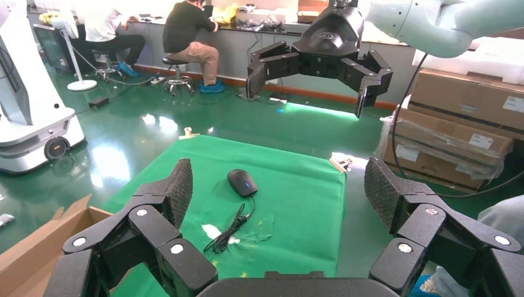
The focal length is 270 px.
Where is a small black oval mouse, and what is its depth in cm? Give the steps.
Location: (242, 182)
Edges: (233, 169), (251, 196)
Span in pixels = √((251 − 233)² + (196 − 169)²) = 32 px
Actual span ≈ 9.5 cm
Depth = focal length × actual span / span in pixels = 270 × 9.5 / 32 = 80.2 cm
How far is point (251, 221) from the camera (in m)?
0.660
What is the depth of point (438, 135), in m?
1.807
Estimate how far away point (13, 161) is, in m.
1.865
